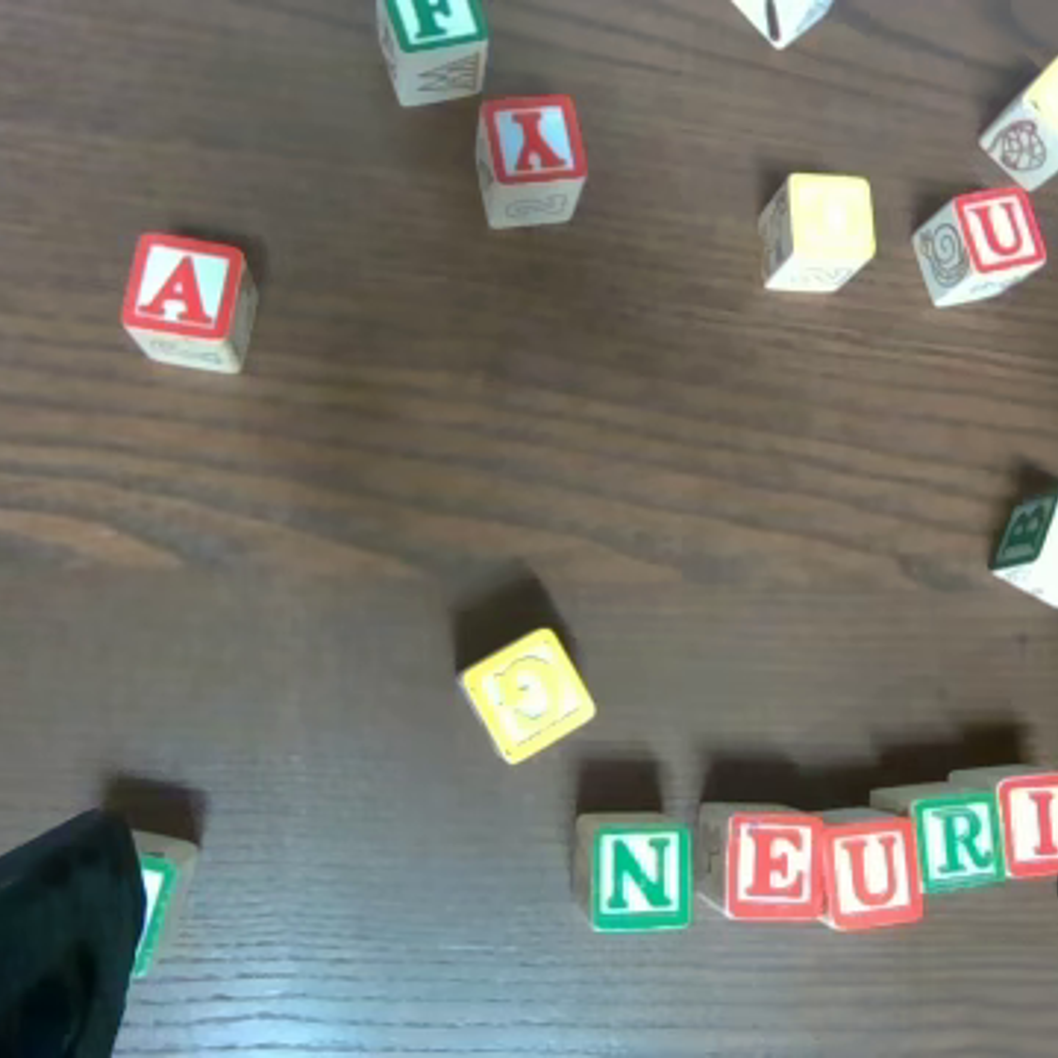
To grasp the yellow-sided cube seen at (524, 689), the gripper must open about 30 mm.
